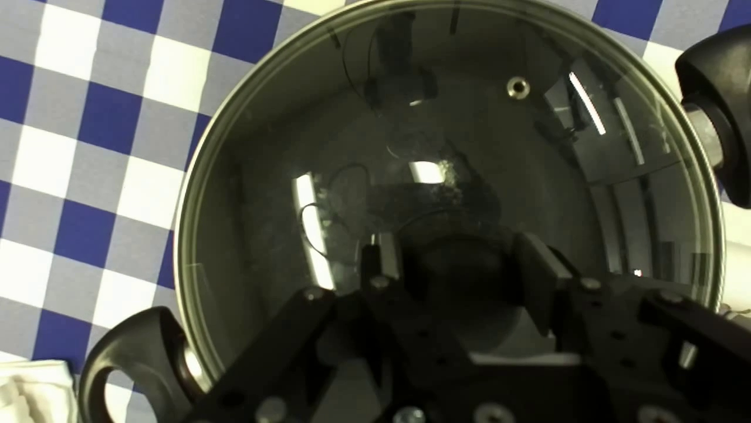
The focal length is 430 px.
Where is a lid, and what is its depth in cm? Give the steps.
Location: (442, 121)
Endpoints: (183, 198), (705, 158)
Apparent size = sqrt((705 - 183)^2 + (198 - 158)^2) = 524 px
Physical size: about 23.1 cm
Depth = focal length * physical size / apparent size = 430 * 23.1 / 524 = 19.0 cm
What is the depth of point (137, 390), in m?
0.333
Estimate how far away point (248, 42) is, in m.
0.297
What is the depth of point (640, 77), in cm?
18.6
